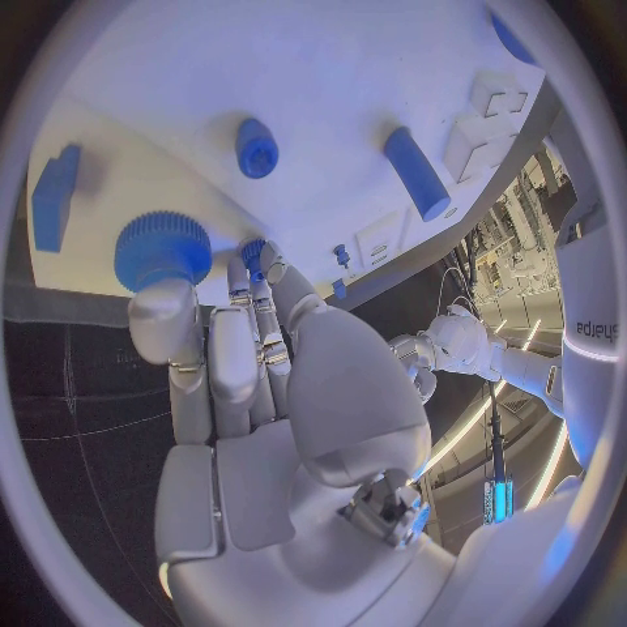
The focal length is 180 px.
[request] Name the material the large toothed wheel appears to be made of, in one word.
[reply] Plastic
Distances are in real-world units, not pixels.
[request] What distance is there between pixel (235, 255) and pixel (412, 214)? No need to be exact.
[reply] around 19 cm
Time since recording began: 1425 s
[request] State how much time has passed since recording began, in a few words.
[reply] 1425 seconds
[request] Is the gap between the camera and pixel (353, 213) smaller than 26 cm? Return a boolean.
[reply] true
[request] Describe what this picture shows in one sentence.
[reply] A fisheye view shows a pale robotic hand reaching toward blue parts, including a toothed wheel and cylinders, on a white surface, with another robotic arm at the right.
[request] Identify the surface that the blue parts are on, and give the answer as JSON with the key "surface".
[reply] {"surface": "white board or tabletop"}
